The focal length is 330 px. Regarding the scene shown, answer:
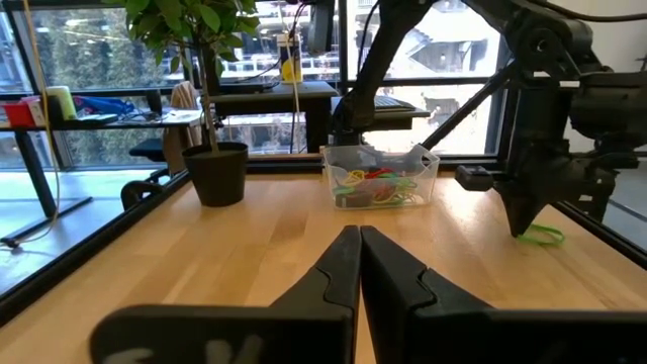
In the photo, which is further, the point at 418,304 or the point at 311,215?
the point at 311,215

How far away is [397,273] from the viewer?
0.073m

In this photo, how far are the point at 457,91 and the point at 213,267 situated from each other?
3.245 meters

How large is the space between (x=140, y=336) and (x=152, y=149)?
328.2 cm

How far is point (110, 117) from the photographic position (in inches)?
79.65

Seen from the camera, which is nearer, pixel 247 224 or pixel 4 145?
pixel 247 224

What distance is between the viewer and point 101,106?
2.174 meters

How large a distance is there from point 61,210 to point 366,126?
3.154 meters

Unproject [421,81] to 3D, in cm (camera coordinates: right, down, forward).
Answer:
(90.6, -99.6, 312.1)

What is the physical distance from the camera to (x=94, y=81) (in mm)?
3254

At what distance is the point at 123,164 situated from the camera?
3574 mm

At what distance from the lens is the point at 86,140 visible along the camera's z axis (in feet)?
11.427

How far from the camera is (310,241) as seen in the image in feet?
1.582

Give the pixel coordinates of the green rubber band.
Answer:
(543, 235)

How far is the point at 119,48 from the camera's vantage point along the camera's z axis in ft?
10.345

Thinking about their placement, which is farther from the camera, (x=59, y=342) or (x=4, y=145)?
(x=4, y=145)

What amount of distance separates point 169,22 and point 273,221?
34.2cm

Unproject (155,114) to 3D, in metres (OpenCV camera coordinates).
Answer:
(-1.118, -0.463, 2.125)
